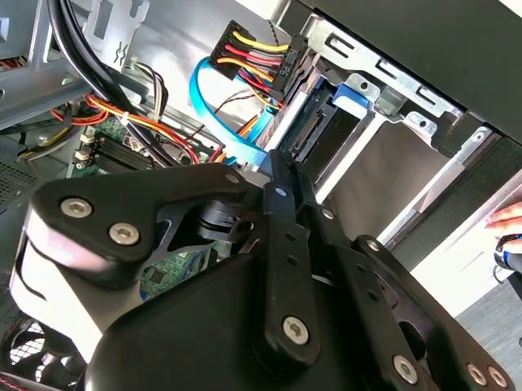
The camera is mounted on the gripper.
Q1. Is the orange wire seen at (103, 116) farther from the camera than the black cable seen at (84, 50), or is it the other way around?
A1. orange wire

